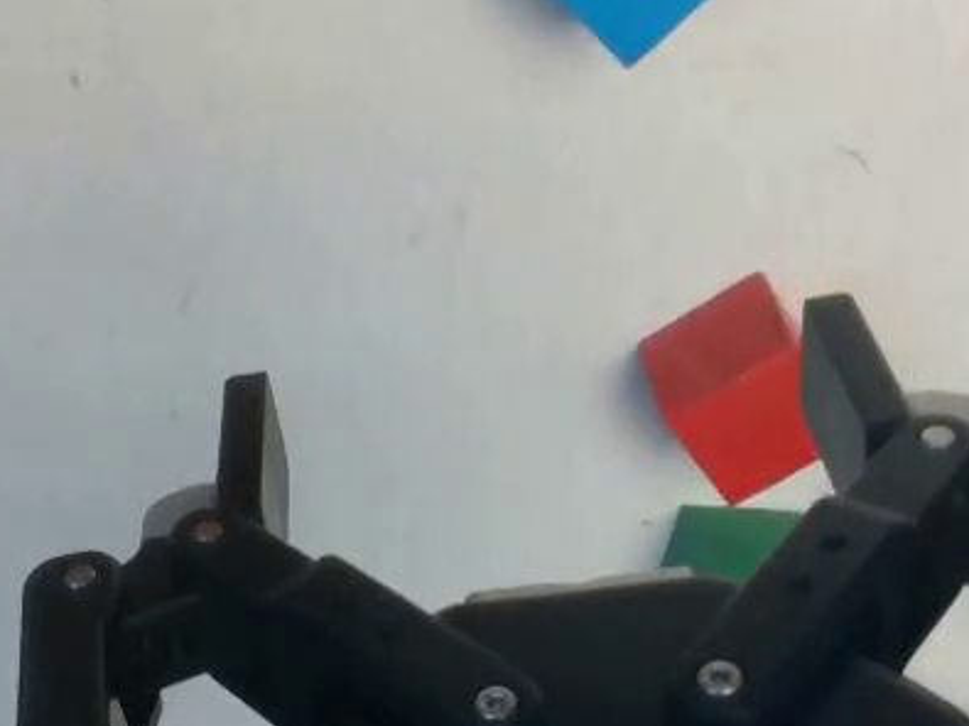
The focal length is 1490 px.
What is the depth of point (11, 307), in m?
0.525
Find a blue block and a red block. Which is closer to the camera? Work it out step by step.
Blue block: at (631, 1), depth: about 41.0 cm
Red block: at (724, 364), depth: about 50.0 cm
Depths: 41.0 < 50.0
Closer to the camera: blue block
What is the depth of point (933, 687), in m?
0.657
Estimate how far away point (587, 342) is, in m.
0.540
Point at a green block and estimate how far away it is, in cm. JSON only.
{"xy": [720, 540], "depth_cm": 57.8}
